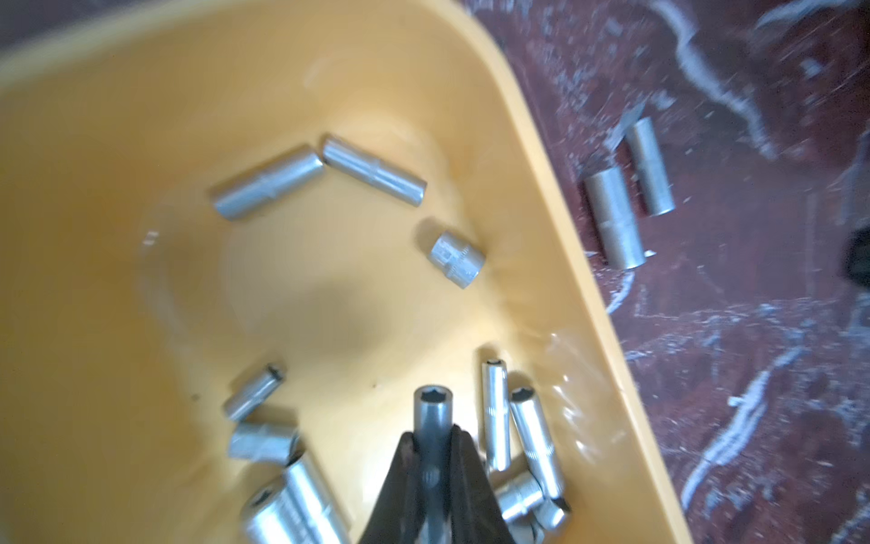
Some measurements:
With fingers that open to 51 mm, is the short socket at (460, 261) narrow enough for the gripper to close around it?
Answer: Yes.
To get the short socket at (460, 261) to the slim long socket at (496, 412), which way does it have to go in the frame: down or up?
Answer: Down.
